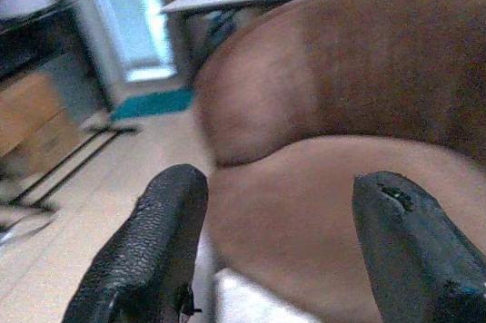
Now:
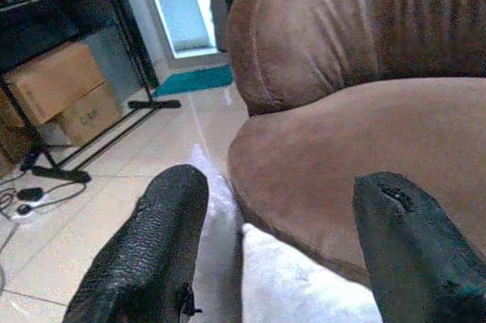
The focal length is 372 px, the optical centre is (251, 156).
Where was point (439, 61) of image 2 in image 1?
[364, 124]
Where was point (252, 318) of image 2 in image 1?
out of view
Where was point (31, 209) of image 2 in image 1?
out of view
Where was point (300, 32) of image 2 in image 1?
[256, 103]
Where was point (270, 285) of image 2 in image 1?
[241, 321]
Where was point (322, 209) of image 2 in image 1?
[280, 259]
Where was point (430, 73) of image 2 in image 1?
[358, 132]
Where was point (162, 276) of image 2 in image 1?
on the gripper
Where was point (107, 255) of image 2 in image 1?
on the gripper
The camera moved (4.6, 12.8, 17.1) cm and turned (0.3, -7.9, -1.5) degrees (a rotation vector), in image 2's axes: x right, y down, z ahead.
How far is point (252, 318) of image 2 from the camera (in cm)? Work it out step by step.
In image 1: out of view, so can't triangulate
Depth by eye ~ 49.4 cm
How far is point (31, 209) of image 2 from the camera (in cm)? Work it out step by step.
In image 1: out of view, so can't triangulate
Depth by eye ~ 141.0 cm
